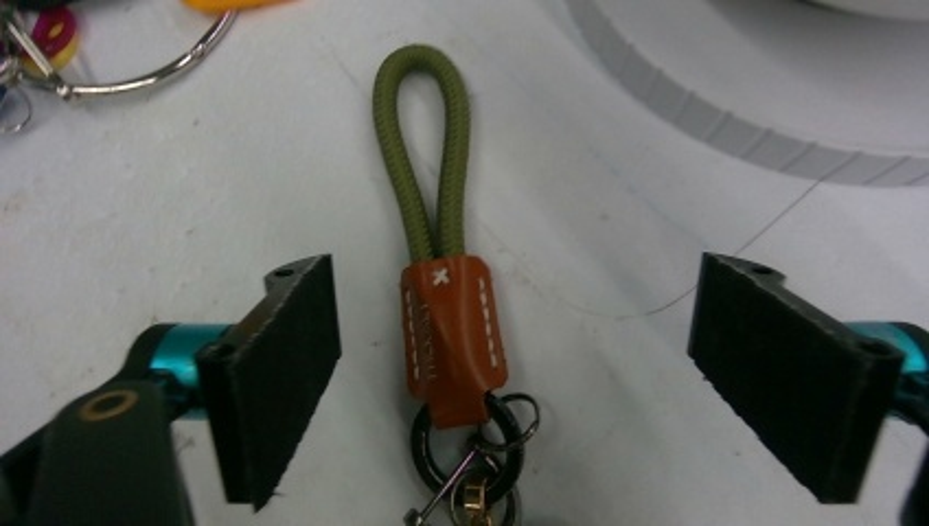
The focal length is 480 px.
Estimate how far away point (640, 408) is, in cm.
11.6
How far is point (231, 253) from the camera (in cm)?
13.6
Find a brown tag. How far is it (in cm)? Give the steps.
Position in the image: (456, 360)
Edges: (442, 258), (463, 423)
Span in the image = √((463 - 442)² + (423 - 258)²) = 166 px
Real span ≈ 4.0 cm
Distance = focal length · real span / span in the image = 480 · 4.0 / 166 = 11.6 cm
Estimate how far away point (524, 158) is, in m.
0.134
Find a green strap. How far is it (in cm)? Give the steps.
Position in the image: (421, 60)
Edges: (382, 153), (467, 153)
Span in the image = 467 - 382 = 85 px
Real span ≈ 2.4 cm
Distance = focal length · real span / span in the image = 480 · 2.4 / 85 = 13.6 cm
